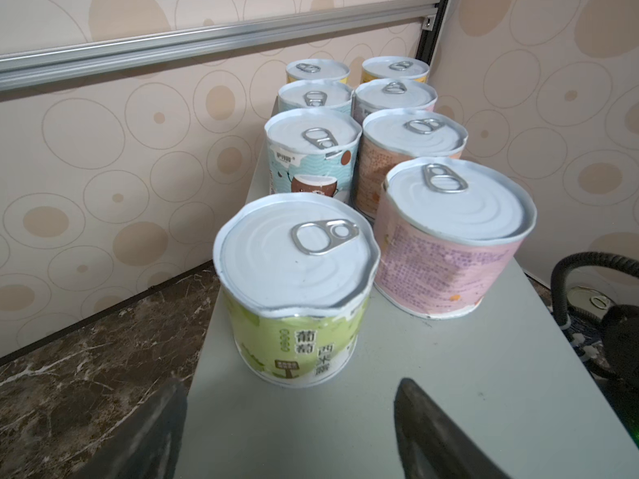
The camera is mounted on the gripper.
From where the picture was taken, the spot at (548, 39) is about 56.9 centimetres away.
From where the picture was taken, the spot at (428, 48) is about 72.0 centimetres away.
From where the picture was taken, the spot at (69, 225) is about 43.3 centimetres away.
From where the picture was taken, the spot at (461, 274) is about 14.8 centimetres away.
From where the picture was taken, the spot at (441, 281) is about 15.6 centimetres away.
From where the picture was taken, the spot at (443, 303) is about 16.5 centimetres away.
